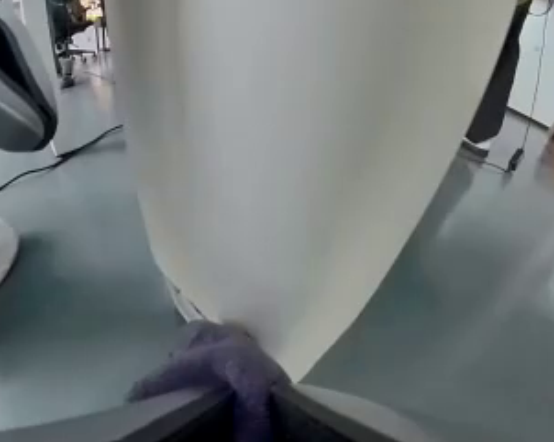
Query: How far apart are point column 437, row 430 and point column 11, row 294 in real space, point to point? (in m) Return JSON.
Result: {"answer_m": 0.561}
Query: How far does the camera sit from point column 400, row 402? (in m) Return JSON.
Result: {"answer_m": 0.260}
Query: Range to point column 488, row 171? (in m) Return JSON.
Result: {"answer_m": 0.982}
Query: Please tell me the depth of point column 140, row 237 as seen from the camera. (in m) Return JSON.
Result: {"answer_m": 0.400}
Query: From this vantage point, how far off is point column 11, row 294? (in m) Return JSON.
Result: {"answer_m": 0.272}
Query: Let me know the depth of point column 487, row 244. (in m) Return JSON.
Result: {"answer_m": 0.560}
